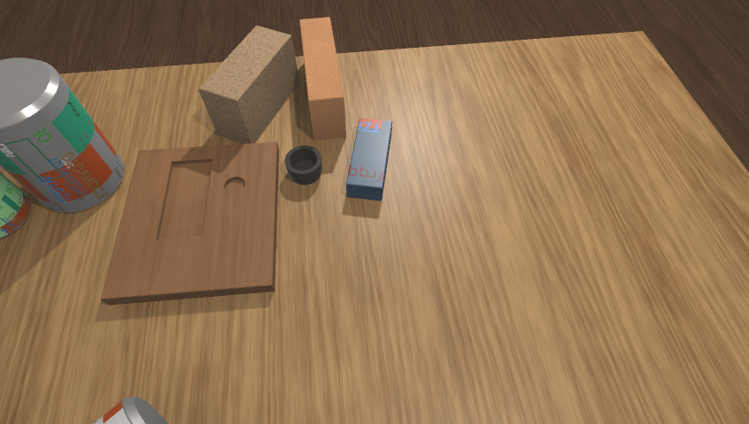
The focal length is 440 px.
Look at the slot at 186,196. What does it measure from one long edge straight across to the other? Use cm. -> 4
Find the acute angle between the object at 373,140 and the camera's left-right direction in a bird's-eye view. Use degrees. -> 83
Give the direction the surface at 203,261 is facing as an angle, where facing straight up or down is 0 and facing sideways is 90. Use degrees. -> 0
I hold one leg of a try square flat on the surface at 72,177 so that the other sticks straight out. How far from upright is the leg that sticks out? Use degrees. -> 90
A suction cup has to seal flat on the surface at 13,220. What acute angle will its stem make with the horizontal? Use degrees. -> 0
